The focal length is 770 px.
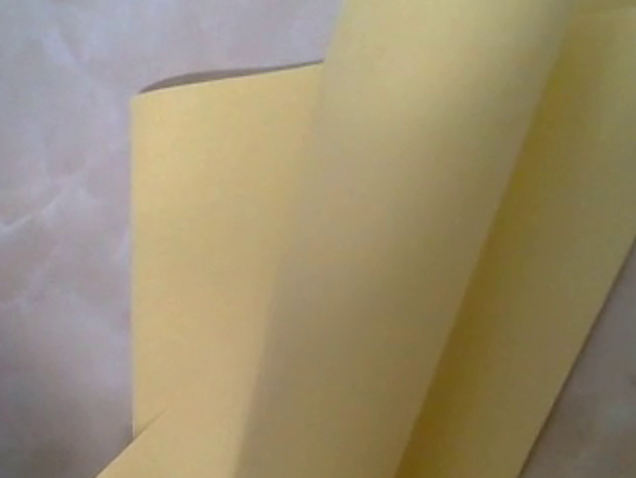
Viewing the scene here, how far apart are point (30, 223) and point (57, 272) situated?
0.039ft

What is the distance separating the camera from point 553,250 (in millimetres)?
80

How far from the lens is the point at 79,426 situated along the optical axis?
128 millimetres

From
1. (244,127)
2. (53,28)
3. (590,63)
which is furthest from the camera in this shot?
(53,28)

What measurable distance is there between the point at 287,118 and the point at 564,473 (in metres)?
0.05

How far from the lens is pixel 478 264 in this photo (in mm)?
85

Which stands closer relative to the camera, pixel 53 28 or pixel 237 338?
pixel 237 338

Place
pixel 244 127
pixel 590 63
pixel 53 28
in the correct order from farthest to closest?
pixel 53 28 → pixel 244 127 → pixel 590 63

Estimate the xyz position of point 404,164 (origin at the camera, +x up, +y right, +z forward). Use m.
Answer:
(0.007, 0.009, 0.081)

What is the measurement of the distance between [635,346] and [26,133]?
0.350 feet

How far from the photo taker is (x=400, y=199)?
0.268 ft

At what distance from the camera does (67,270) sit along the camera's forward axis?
0.13 m

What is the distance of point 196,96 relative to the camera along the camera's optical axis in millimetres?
109

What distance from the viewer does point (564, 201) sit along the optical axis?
3.12 inches

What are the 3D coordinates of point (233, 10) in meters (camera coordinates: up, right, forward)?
(0.030, -0.012, 0.106)

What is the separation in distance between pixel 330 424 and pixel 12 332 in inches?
3.16

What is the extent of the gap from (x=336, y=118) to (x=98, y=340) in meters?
0.06

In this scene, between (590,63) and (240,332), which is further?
(240,332)

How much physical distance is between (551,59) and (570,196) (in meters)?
0.01

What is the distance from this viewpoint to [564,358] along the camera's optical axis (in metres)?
0.08

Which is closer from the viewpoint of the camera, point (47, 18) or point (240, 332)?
point (240, 332)

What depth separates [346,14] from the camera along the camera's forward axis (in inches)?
3.48

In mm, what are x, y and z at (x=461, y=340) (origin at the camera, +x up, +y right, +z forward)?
(-11, 16, 86)
